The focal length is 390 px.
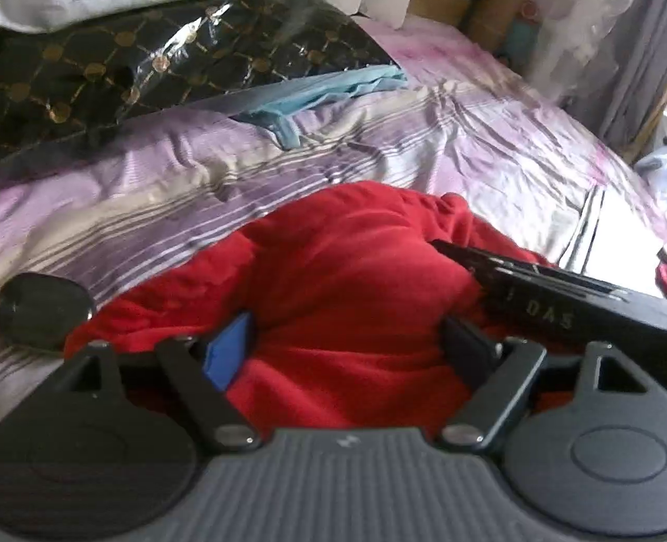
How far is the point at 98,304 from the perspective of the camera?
0.247 metres

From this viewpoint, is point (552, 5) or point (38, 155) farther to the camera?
point (552, 5)

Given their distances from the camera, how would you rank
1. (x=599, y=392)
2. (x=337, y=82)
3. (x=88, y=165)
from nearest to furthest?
(x=599, y=392) < (x=88, y=165) < (x=337, y=82)

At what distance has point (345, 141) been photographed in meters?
0.495

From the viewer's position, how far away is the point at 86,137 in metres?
0.280

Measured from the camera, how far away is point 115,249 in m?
0.277

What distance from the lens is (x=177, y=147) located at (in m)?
0.363

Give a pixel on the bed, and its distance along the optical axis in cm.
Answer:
[503, 154], 64.6 cm

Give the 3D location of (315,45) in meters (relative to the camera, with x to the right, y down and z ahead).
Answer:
(-0.025, -0.277, 0.422)

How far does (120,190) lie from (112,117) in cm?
6.7

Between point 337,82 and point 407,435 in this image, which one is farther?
point 337,82

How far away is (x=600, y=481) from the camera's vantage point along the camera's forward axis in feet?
0.149

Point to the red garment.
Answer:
[347,284]

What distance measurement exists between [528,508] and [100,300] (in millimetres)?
287

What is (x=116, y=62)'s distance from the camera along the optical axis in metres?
0.278

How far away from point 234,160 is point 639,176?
1.424m

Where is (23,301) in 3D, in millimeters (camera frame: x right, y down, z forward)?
(-225, 29, 215)

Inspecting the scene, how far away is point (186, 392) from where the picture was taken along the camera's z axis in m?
0.077

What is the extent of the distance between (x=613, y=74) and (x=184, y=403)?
189.1cm
